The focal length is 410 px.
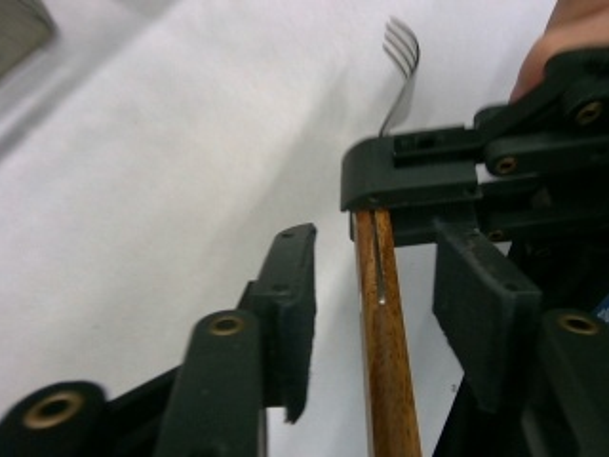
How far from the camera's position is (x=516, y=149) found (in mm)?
92

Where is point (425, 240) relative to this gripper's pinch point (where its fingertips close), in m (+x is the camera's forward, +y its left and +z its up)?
(0.006, -0.015, 0.004)

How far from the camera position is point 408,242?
11.9cm

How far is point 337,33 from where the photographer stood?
0.766 ft

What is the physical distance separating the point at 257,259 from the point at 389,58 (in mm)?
140

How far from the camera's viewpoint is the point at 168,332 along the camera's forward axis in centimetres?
17.1

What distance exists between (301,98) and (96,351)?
0.148 metres

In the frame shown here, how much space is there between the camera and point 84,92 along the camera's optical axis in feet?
0.657

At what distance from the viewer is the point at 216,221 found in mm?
188

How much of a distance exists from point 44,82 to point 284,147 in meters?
0.112

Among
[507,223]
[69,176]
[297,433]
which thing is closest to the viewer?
[507,223]

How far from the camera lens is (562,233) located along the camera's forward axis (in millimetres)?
118

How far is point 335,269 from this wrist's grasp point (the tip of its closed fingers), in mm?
77

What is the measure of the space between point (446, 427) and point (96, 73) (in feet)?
0.746

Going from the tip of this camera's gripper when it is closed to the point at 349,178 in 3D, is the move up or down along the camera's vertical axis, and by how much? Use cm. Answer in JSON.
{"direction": "up", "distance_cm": 2.2}

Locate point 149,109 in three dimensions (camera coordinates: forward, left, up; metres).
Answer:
(0.202, 0.073, 0.056)

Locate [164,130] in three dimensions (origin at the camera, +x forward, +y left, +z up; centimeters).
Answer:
(19.9, 6.5, 4.6)

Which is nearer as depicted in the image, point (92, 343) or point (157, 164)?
point (92, 343)

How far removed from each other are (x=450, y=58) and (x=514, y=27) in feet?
0.197

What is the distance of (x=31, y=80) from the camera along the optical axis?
0.650ft

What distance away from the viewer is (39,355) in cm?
16.3

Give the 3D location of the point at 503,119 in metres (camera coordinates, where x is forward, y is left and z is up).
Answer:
(0.093, -0.047, 0.026)

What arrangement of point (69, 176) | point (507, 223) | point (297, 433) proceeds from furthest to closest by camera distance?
1. point (69, 176)
2. point (297, 433)
3. point (507, 223)

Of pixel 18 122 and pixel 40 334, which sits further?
pixel 18 122

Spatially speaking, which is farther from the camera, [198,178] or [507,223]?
[198,178]

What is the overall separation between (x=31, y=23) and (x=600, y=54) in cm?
21.7

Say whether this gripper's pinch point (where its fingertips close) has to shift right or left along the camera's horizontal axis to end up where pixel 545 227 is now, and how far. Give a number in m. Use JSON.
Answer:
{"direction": "right", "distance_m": 0.052}
